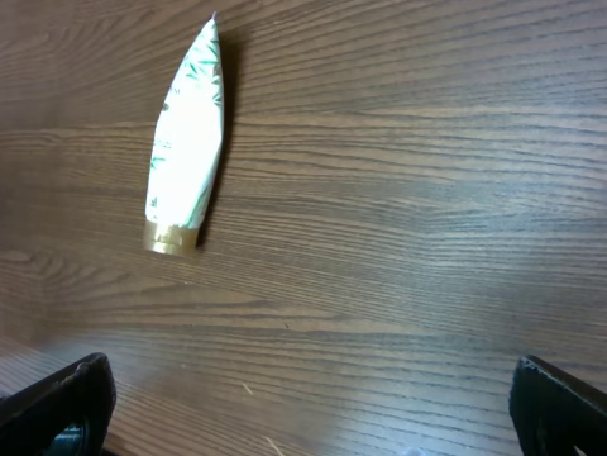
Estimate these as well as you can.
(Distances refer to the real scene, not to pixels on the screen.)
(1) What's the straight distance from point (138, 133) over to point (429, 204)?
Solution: Around 0.32 meters.
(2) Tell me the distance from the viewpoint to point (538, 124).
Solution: Around 0.27 meters.
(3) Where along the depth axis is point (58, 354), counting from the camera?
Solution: Around 0.51 meters.
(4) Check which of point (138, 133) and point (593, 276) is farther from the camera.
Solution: Point (138, 133).
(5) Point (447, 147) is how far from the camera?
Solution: Around 0.29 meters.
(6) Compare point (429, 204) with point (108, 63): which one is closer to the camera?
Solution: Point (429, 204).
